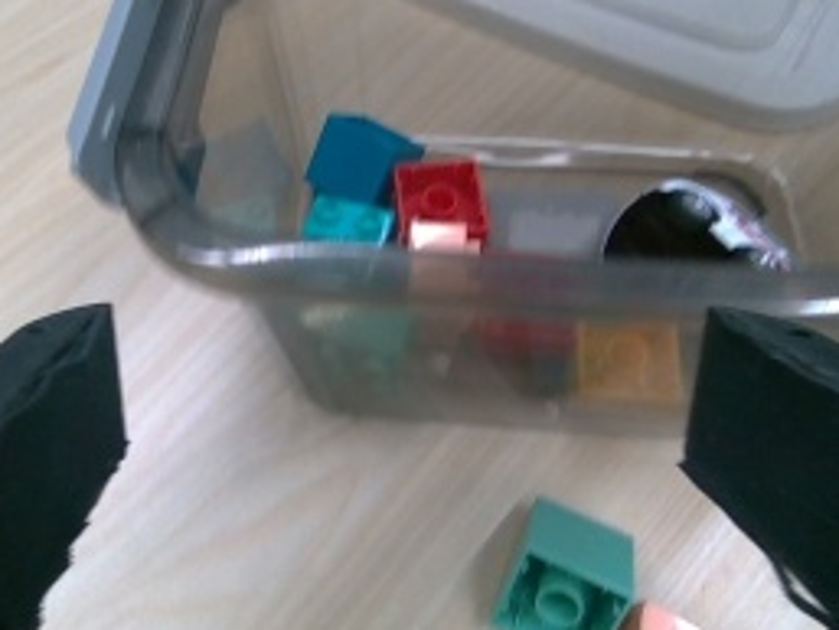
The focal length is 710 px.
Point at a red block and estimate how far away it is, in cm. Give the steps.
Position in the image: (442, 197)
Endpoints: (396, 202), (484, 202)
Size in the image = 484 - 396 = 88 px
Real size ≈ 3.3 cm
Distance = focal length × real size / size in the image = 710 × 3.3 / 88 = 26.6 cm
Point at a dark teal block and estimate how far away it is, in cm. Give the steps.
Position in the image: (360, 151)
Endpoints: (352, 196), (378, 126)
Size in the image = √((378 - 352)² + (196 - 126)²) = 75 px
Real size ≈ 2.8 cm
Distance = focal length × real size / size in the image = 710 × 2.8 / 75 = 26.5 cm
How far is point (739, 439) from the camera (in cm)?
8.5
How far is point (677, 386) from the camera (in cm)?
19.1
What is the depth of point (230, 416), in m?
0.26
